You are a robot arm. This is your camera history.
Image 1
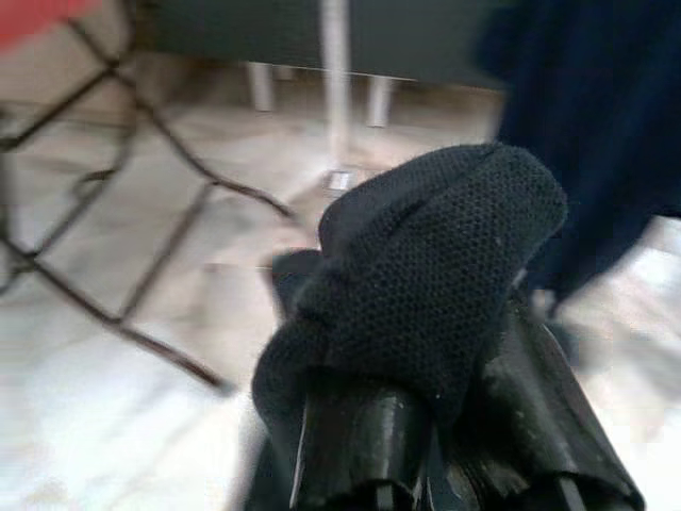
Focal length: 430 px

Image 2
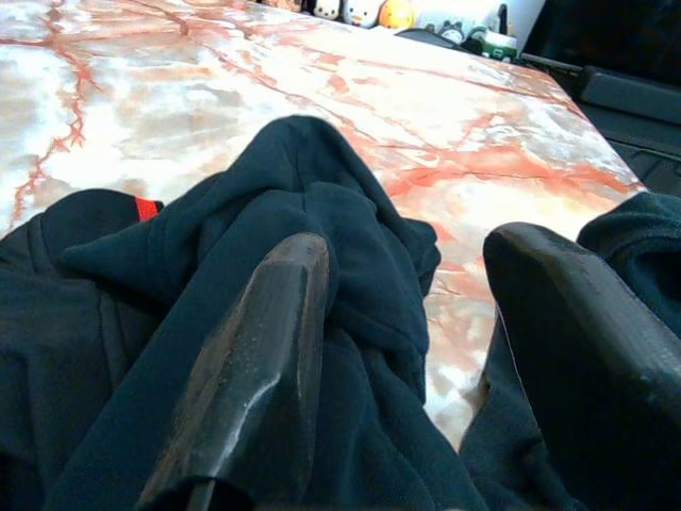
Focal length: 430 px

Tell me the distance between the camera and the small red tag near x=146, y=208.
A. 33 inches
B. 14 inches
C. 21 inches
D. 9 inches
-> D. 9 inches
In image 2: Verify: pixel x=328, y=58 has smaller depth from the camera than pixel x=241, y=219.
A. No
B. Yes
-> A. No
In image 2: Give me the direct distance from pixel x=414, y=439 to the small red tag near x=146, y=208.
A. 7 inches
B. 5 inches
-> A. 7 inches
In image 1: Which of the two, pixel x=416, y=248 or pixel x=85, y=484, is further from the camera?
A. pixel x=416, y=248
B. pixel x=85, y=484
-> B. pixel x=85, y=484
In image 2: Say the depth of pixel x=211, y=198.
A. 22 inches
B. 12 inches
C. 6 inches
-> C. 6 inches
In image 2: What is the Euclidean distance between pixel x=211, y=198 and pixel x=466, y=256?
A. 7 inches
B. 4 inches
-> A. 7 inches
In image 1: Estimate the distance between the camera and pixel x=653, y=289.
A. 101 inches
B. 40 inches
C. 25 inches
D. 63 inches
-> B. 40 inches
